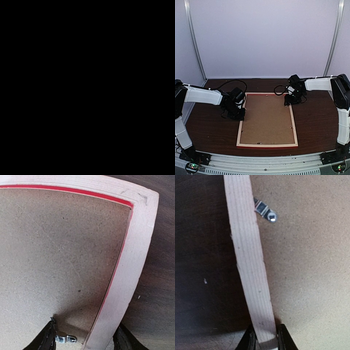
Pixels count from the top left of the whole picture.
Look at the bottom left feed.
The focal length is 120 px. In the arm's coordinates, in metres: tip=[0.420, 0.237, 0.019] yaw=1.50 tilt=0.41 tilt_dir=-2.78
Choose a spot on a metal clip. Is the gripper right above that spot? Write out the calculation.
Metal clip: pixel (66, 339)
Spot straight below the gripper: (85, 326)
Offset right in the picture: about -0.018 m
Offset up in the picture: about -0.015 m
Picture right, in the arm's axes = (cos(yaw), sin(yaw)) = (cos(1.50), sin(1.50)) = (0.071, 0.997)
Picture up, in the arm's axes = (-sin(yaw), cos(yaw)) = (-0.997, 0.071)
Move = offset right * picture right + offset up * picture up = -0.018 * (0.071, 0.997) + (-0.015) * (-0.997, 0.071) = (0.014, -0.019) m
Target = tip + move = (0.420, 0.237) + (0.014, -0.019) = (0.434, 0.218) m
Length of the move = sqrt(0.014^2 + (-0.019)^2) = 0.024 m
Lined up (within 0.02 m)? 0.024 >= 0.02, so no
